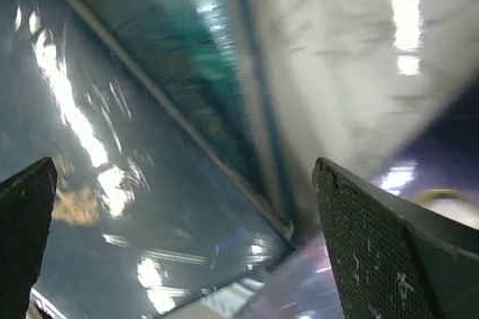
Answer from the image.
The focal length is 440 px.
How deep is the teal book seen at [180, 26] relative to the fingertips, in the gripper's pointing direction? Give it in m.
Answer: 0.08
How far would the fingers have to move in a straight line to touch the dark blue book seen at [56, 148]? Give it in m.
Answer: 0.09
